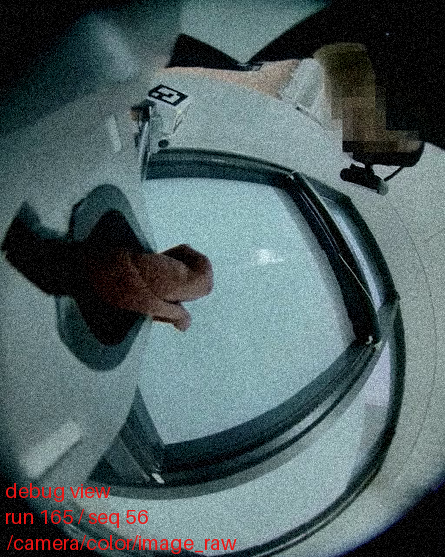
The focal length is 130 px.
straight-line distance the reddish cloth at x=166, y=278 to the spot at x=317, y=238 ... 66 centimeters
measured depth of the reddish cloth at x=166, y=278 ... 8 centimeters
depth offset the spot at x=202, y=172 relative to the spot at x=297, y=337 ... 9 centimeters
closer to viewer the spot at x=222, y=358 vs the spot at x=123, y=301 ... the spot at x=123, y=301
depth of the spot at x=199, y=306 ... 30 centimeters
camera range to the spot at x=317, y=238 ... 51 centimeters
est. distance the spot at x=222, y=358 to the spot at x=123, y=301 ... 27 centimeters
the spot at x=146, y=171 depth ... 35 centimeters
